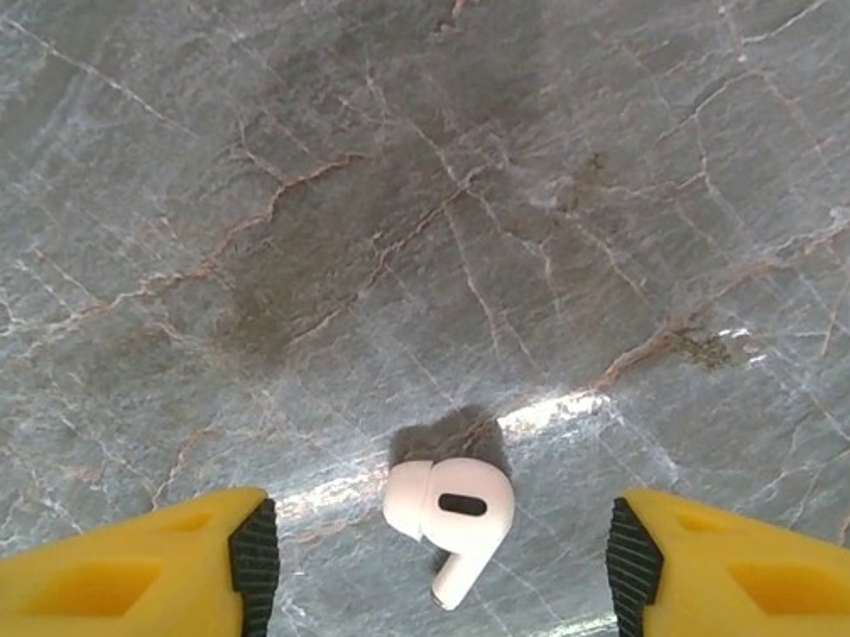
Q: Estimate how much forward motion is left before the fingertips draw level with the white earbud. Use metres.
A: Around 0.013 m
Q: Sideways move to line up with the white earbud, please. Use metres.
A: Right: 0.002 m
